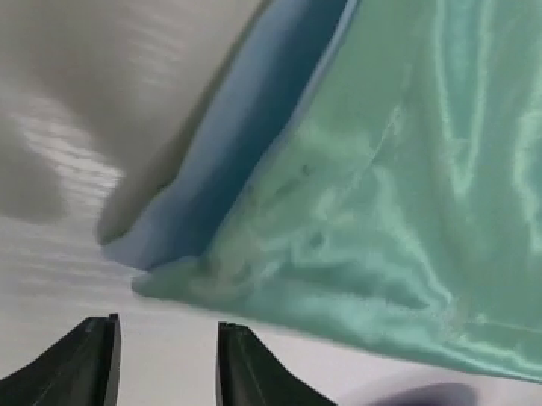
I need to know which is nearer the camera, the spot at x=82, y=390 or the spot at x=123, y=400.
the spot at x=82, y=390
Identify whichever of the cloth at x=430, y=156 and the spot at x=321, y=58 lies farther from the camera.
the cloth at x=430, y=156
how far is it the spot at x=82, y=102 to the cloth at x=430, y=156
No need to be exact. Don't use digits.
twelve centimetres
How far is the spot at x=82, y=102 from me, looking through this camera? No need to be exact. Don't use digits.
thirteen centimetres
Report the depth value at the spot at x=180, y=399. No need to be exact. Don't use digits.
twenty-four centimetres
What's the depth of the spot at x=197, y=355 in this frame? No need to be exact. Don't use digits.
twenty-two centimetres
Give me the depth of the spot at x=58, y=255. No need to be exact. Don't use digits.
sixteen centimetres
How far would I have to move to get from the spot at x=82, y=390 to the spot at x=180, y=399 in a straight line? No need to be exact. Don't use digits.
thirteen centimetres
